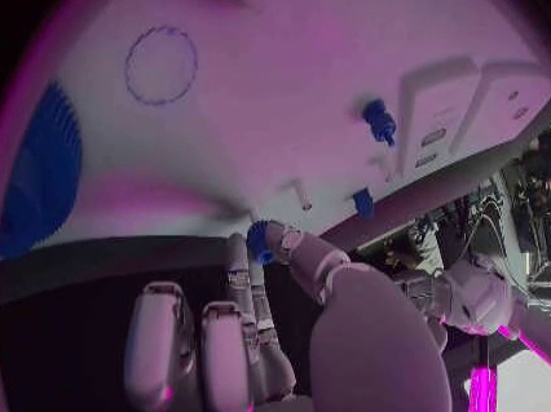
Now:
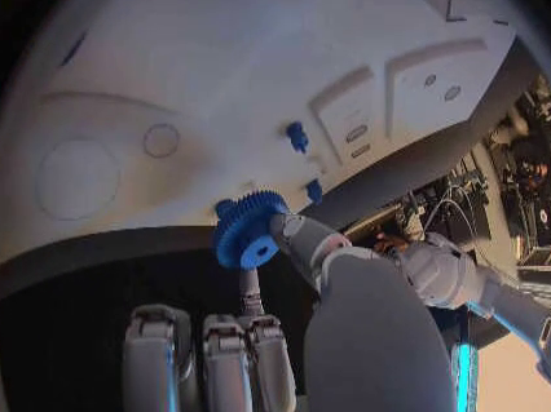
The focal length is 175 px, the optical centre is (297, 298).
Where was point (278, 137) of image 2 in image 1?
[353, 118]
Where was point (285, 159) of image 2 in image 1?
[348, 154]
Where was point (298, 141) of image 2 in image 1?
[381, 128]
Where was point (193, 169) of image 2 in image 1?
[220, 142]
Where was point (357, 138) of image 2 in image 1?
[431, 143]
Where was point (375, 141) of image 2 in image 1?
[443, 151]
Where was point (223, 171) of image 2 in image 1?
[265, 154]
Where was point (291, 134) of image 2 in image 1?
[371, 118]
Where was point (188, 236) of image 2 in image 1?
[201, 249]
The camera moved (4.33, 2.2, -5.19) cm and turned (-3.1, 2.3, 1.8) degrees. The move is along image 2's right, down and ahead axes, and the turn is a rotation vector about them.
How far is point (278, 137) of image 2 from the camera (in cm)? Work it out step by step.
In image 1: (353, 118)
Lens distortion: too large to triangulate
Estimated depth ≈ 12.7 cm
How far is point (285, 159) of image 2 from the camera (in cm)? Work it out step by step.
In image 1: (348, 154)
Lens distortion: too large to triangulate
Estimated depth ≈ 15.9 cm
